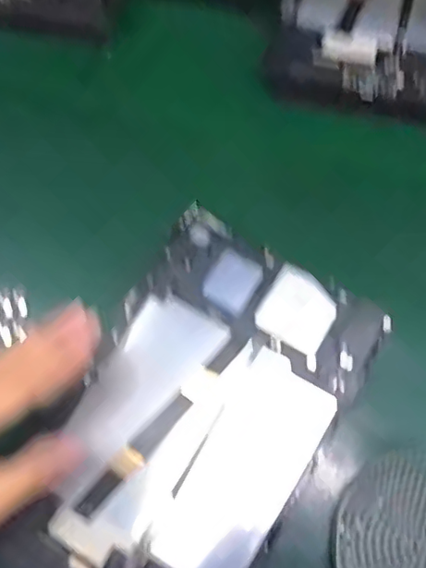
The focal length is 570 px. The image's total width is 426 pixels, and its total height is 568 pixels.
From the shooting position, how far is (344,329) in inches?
13.67

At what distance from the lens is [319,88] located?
0.424 metres

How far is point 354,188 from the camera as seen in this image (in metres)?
0.498

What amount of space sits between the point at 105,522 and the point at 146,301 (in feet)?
0.442

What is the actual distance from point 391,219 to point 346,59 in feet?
0.473

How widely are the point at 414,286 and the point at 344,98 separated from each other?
0.604 feet

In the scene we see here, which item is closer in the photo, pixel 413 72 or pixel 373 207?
pixel 413 72

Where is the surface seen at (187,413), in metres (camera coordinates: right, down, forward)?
(-0.016, 0.079, 0.339)

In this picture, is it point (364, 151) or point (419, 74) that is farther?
point (364, 151)

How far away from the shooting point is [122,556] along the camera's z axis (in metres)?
0.308

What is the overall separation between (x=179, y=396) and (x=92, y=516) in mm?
86

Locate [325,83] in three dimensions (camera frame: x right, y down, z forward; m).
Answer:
(0.080, -0.138, 0.421)

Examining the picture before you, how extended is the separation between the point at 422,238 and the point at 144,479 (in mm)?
326

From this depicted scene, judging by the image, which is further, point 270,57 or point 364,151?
point 364,151

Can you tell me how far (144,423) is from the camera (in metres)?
0.339

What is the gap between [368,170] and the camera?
492 mm

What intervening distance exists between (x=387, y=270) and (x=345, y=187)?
0.085 m

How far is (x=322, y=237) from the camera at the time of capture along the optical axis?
1.684ft

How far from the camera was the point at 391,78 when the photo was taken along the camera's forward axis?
41.0 cm

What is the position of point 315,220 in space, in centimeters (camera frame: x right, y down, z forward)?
(9.0, -5.4, 50.9)

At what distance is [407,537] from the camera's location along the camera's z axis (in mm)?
320
